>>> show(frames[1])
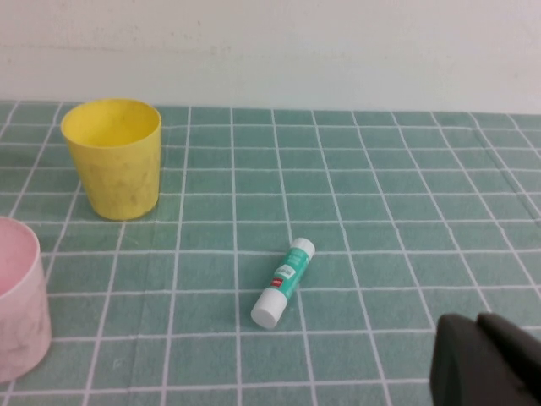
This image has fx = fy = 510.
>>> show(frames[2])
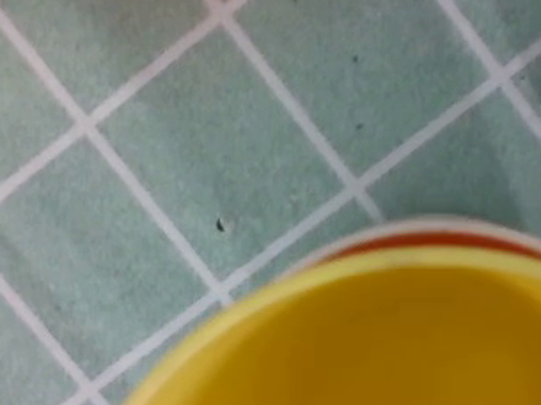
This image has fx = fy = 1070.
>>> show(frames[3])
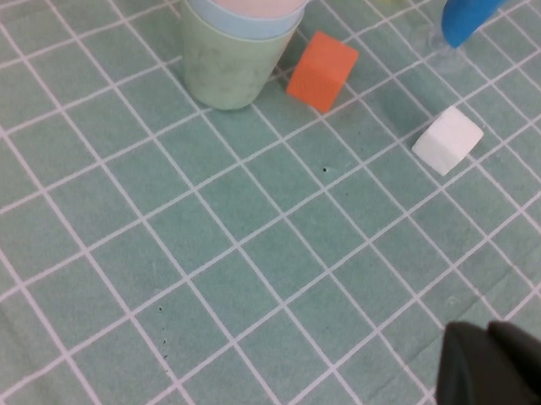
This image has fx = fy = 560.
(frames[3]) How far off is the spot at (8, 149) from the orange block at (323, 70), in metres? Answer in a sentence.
The distance is about 0.221 metres.
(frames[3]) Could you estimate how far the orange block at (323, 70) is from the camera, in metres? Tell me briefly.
0.411 metres from the camera.
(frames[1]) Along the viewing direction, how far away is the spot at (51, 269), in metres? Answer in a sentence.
The spot at (51, 269) sits about 0.406 metres away.
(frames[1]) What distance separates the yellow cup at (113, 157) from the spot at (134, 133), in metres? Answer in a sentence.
The distance is about 0.072 metres.
